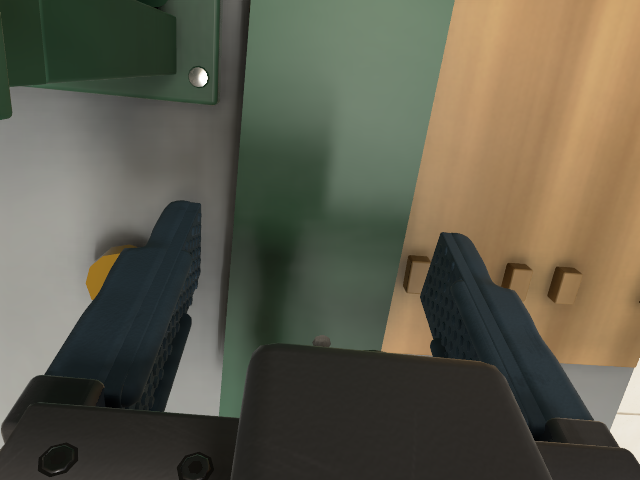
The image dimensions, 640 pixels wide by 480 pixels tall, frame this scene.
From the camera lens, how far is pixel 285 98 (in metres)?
0.142

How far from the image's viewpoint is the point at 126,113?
0.621 ft

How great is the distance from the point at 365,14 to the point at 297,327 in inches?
4.14

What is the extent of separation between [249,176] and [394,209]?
0.160 feet

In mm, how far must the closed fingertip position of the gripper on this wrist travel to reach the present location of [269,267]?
18

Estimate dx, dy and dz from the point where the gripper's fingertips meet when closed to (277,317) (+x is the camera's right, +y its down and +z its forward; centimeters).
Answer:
(-1.5, 2.4, 1.0)

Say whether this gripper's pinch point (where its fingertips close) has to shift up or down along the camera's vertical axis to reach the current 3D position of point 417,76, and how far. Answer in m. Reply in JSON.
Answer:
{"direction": "up", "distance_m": 0.054}

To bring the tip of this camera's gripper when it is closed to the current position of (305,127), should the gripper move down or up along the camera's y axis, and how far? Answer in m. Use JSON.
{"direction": "up", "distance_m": 0.039}

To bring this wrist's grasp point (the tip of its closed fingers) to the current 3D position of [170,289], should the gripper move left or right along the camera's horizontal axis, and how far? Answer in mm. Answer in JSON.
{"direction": "left", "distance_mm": 34}

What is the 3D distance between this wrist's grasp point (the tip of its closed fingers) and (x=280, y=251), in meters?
0.013

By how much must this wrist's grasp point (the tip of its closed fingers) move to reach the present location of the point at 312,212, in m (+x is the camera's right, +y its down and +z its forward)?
(-0.002, -0.013, -0.003)

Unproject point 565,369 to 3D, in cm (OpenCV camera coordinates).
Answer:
(12.8, 6.7, 24.4)

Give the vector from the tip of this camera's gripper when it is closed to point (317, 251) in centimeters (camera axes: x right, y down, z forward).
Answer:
(0.0, 0.0, 0.2)

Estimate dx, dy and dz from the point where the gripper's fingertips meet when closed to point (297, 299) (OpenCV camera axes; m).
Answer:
(-0.007, 0.017, 0.008)

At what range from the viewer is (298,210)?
6.09 inches

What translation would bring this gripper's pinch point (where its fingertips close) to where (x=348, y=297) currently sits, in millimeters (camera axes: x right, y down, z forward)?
(11, 16, 9)

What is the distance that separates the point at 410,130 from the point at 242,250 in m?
0.068

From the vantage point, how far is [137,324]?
0.323 feet

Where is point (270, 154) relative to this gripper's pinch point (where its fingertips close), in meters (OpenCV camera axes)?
(-0.015, -0.031, -0.010)

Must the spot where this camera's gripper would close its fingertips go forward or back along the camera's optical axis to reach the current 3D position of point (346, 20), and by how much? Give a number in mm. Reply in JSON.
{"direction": "back", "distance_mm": 23}
